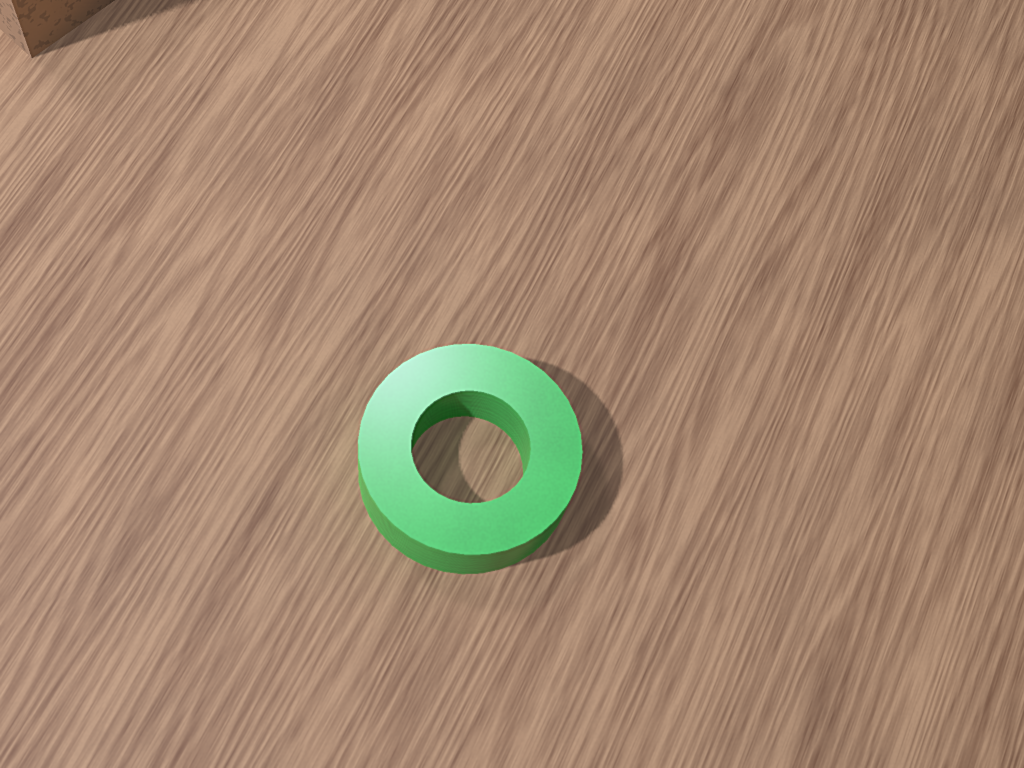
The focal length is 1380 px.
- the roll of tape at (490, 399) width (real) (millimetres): 59
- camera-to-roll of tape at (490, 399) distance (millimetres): 377
